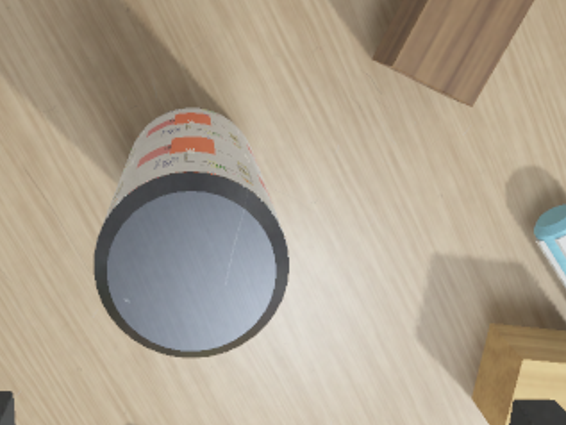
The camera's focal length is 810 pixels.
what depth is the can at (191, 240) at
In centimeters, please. 21 cm
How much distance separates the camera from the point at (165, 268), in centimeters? 21 cm
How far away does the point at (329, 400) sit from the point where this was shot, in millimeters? 377 mm
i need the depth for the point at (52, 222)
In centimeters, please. 34 cm
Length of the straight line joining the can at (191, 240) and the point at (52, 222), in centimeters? 15 cm
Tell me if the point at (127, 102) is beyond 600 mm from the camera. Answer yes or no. no
